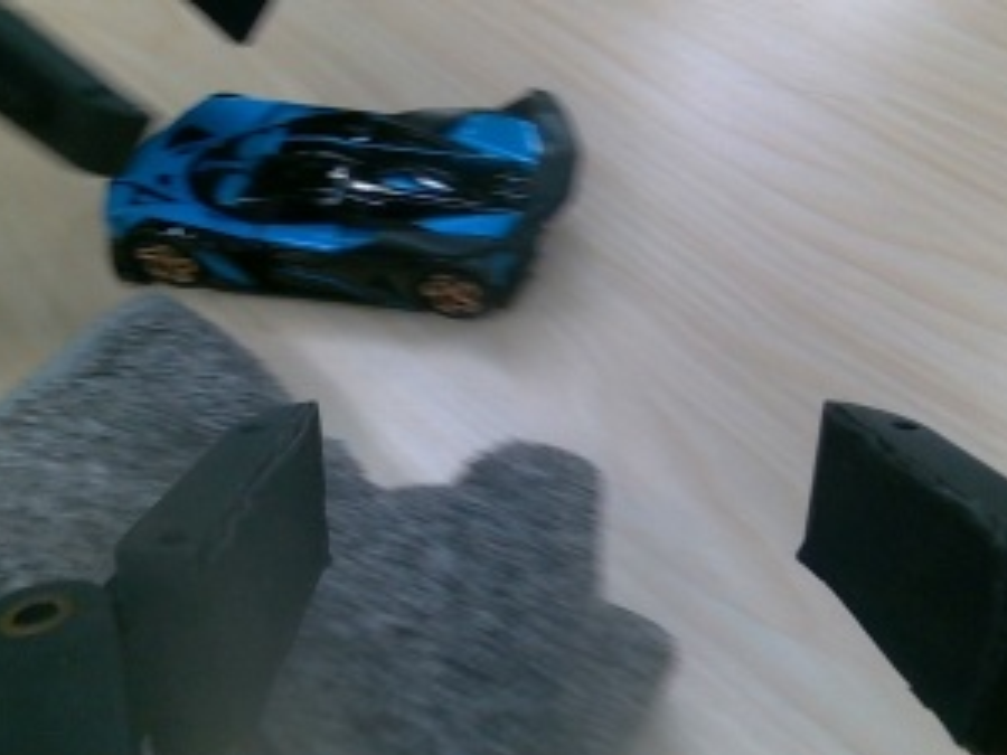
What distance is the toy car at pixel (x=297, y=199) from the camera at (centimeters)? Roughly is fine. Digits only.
21
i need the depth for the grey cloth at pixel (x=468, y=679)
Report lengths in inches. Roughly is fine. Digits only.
5
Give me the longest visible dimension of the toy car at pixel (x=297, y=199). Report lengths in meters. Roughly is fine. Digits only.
0.14
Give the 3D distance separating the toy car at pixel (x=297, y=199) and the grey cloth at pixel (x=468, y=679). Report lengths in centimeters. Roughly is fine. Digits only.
15
